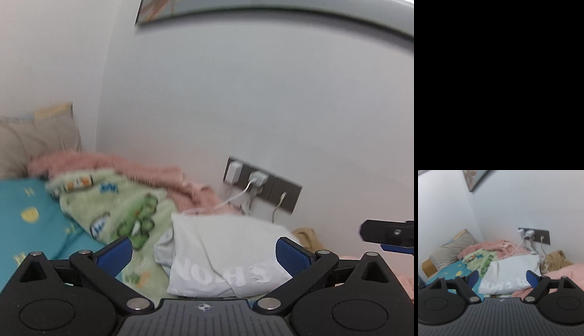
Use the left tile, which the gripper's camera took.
Measure the folded white T-shirt at [221, 258] to the grey wall socket panel at [263, 185], straight line. Give it in m.
0.340 m
From where this photo was taken, how far away is the folded white T-shirt at [221, 258]? Give it in m.
0.368 m
Which is at less depth: the green cartoon blanket at [118, 213] or point [172, 49]?
The green cartoon blanket at [118, 213]
i need the depth for the grey wall socket panel at [263, 185]
Give it in m.
0.657 m
